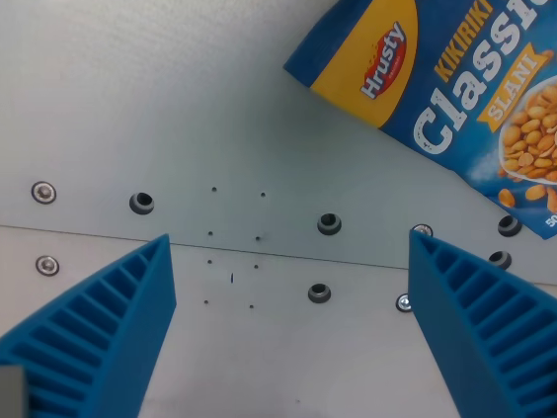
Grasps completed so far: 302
Can you tell if the peanut bag at (470, 80) is closer to the camera than the point at (31, 220)? True or false?
True

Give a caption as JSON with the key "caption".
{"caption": "A snack bag on a pale metal surface near a robot gripper"}

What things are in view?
A blue and yellow peanut bag, two blue gripper jaws, and a pale metal surface with screws and holes are in view.

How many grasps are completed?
So far, 302 grasps have been completed.

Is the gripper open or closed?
The gripper is open, with a wide gap between its jaws.

what's the real distance the table at (163, 111) to the peanut bag at (470, 80)
I need it in cm.
20.9

In terms of distance from the camera, does the point at (368, 57) exceed the point at (269, 192)? True or false?
False

